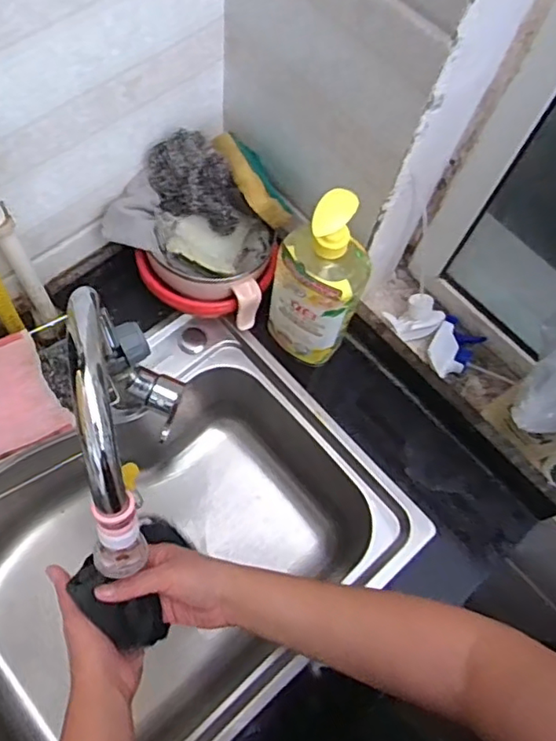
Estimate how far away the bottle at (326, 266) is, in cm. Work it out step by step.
Endpoints: (356, 195), (285, 351)
Actual size ≈ 18.8 cm
Size in pixels = √((356 − 285)² + (351 − 195)²) = 171 px
Focal length ≈ 580 px
Depth = focal length × actual size ÷ size in pixels = 580 × 18.8 ÷ 171 = 63.8 cm
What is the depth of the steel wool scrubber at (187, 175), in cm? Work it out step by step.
Endpoints: (177, 130), (225, 235)
Actual size ≈ 13.6 cm
Size in pixels = √((225 − 177)² + (235 − 130)²) = 115 px
Depth = focal length × actual size ÷ size in pixels = 580 × 13.6 ÷ 115 = 68.6 cm
